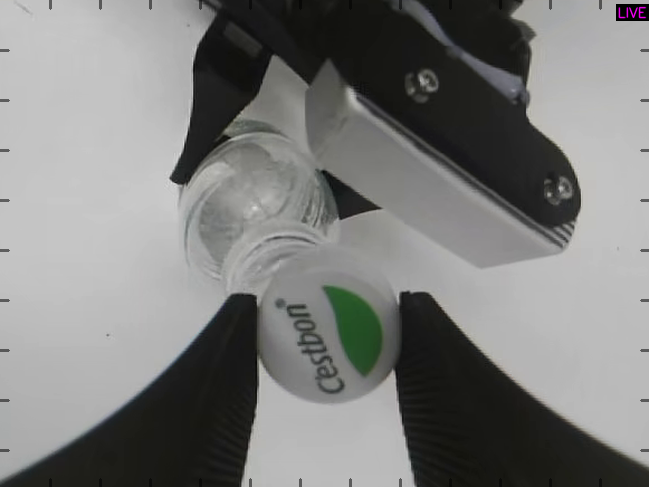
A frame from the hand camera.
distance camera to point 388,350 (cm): 12
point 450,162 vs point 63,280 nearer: point 450,162
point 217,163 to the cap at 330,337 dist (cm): 12
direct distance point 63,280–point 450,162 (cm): 24
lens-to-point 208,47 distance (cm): 18
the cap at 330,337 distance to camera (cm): 12
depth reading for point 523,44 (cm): 16
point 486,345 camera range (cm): 37
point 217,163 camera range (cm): 21
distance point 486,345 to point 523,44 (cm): 25
